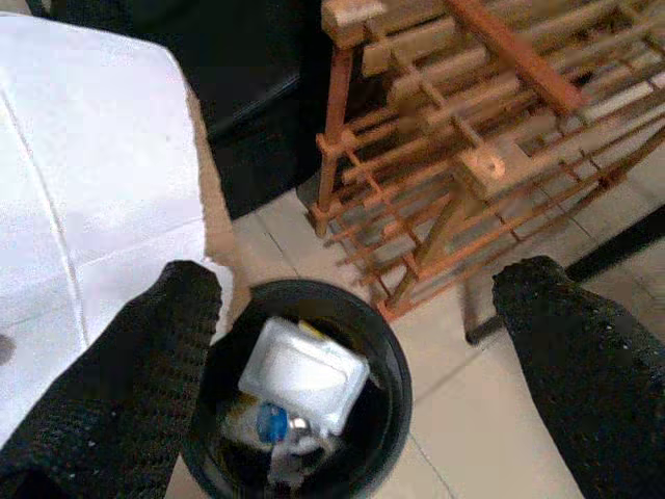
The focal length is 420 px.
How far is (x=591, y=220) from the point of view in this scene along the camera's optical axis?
0.802m

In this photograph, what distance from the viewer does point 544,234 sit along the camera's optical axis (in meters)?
0.784

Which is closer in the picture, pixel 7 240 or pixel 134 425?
pixel 134 425

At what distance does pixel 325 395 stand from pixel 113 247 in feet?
1.345

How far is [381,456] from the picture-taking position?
46.7 centimetres

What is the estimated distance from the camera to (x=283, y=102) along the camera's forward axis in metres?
0.567

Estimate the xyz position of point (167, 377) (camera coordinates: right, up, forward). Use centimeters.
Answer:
(-2.9, -2.3, 7.3)

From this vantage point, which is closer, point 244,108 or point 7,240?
point 7,240

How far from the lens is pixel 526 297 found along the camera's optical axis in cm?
9.1

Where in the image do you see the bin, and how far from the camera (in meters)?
(384, 355), 0.526 meters

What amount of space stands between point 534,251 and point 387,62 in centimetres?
55.8

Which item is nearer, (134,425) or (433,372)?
(134,425)

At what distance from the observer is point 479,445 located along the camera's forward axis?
2.094 feet

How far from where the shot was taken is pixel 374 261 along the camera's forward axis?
74.6 cm

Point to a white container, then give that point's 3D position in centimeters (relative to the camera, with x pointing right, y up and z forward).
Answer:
(302, 372), at (-4.0, -16.7, 54.2)

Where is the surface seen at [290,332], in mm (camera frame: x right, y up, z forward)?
(-57, -117, 551)

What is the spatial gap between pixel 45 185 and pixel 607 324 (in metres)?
0.183

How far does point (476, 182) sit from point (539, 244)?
556 mm

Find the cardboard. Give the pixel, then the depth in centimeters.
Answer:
(95, 199), 17.6 centimeters

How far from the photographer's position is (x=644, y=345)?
63 mm
